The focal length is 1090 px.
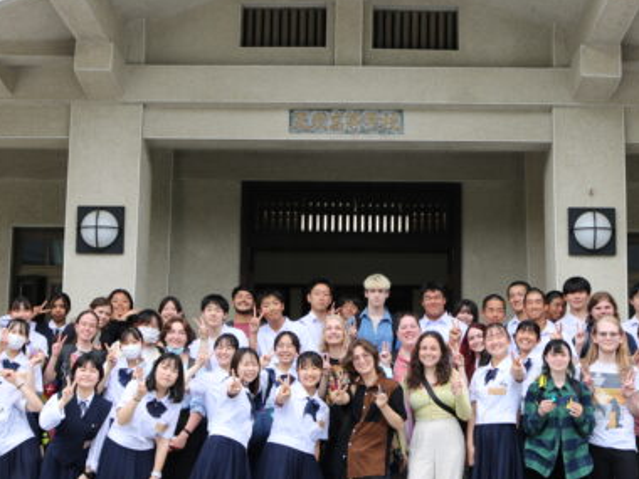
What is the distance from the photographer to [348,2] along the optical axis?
32.5 feet

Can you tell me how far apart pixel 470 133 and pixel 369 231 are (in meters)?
2.51

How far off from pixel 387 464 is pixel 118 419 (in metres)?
1.85

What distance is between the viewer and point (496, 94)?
976 centimetres

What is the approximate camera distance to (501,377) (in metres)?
7.45

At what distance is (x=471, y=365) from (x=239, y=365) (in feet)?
6.17

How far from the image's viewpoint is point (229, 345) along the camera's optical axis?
7405 millimetres

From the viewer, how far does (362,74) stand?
984cm

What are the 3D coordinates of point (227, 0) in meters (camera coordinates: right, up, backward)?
(-0.84, 2.21, -10.11)

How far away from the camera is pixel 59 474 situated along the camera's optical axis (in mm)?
7508

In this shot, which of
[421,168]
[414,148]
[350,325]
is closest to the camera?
[350,325]

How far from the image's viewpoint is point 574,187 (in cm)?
966

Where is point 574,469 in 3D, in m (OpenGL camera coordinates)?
(1.71, -1.54, -7.26)

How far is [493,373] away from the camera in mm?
7507

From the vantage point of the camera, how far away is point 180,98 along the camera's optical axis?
990cm

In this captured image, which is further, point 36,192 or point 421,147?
point 36,192

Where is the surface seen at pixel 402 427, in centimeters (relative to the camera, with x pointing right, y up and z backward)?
(56, -127, -739)

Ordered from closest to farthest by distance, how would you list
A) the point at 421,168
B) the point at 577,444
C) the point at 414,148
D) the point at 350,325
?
the point at 577,444 → the point at 350,325 → the point at 414,148 → the point at 421,168

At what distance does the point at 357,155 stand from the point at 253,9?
240 cm

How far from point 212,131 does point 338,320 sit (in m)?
2.94

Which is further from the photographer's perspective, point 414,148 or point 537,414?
point 414,148

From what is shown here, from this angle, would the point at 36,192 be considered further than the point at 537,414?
Yes

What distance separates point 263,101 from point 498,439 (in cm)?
397
